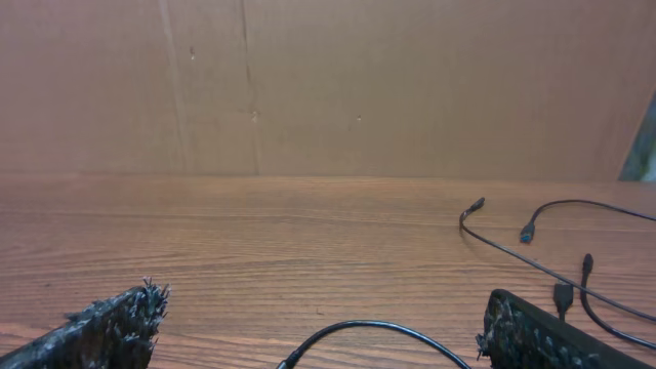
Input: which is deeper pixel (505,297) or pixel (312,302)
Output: pixel (312,302)
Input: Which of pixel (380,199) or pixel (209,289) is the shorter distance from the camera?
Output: pixel (209,289)
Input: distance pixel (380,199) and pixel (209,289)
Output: 0.301 metres
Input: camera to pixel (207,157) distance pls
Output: 0.649 metres
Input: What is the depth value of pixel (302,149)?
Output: 0.623 metres
